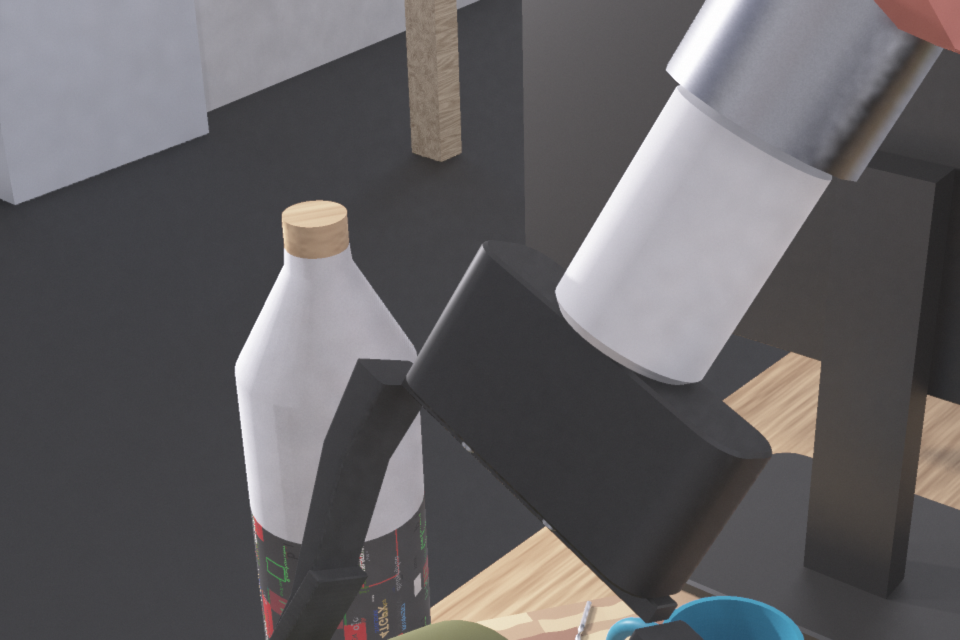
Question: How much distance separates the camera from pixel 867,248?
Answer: 85.4 cm.

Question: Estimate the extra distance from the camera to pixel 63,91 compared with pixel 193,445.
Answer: 96.5 cm.

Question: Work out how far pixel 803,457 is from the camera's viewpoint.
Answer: 107.8 cm.

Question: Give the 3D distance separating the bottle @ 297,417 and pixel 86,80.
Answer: 323.4 cm.

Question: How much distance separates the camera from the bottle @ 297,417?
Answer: 72.5 cm.

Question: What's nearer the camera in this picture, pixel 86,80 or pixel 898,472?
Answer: Pixel 898,472.

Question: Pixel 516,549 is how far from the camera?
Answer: 101.1 cm.

